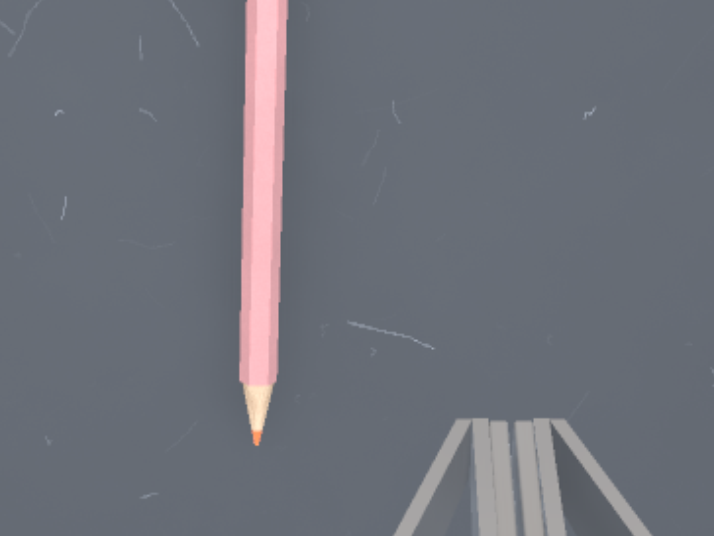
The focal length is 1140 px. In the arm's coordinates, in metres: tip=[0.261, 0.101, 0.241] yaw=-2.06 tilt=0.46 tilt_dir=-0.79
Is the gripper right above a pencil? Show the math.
Pencil: at (263, 165)
Going straight down, the gripper lands at: (349, 178)
Gap right in the picture ≈ -0.023 m
Gap up in the picture ≈ 0.005 m
Picture right, in the arm's axes = (cos(yaw), sin(yaw)) = (cos(-2.06), sin(-2.06)) = (-0.470, -0.883)
Picture up, in the arm's axes = (-sin(yaw), cos(yaw)) = (0.883, -0.470)
Move = gap right × picture right + gap up × picture up = -0.023 × (-0.470, -0.883) + 0.005 × (0.883, -0.470) = (0.015, 0.018) m
New position = tip + move = (0.261, 0.101) + (0.015, 0.018) = (0.276, 0.119) m
Distance to move = √(0.015² + 0.018²) = 0.023 m
Lined up (within 0.02 m)? 0.023 ≥ 0.02, so no
